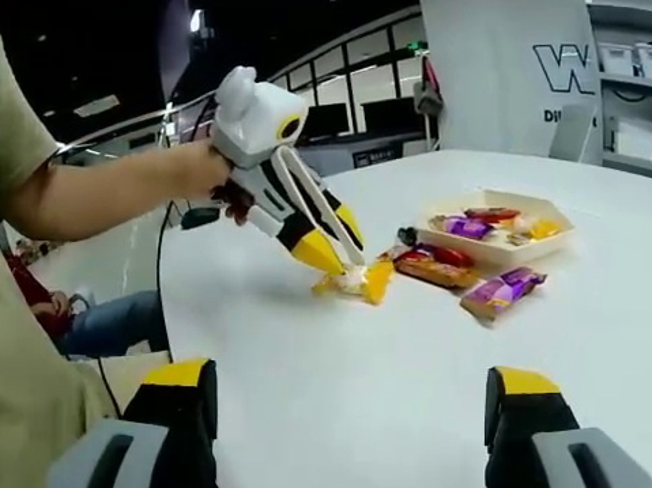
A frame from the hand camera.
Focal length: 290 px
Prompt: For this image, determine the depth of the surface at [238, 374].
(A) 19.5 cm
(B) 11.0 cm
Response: A

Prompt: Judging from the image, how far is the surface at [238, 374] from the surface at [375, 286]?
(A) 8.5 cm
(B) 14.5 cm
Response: B

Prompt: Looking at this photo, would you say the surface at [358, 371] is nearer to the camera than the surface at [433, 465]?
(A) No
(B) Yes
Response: A

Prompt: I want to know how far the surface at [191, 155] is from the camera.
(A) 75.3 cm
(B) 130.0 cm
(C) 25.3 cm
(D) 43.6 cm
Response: C

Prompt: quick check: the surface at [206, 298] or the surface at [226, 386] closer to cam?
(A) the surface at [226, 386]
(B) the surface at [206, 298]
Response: A

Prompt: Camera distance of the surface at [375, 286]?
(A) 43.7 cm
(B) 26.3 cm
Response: B

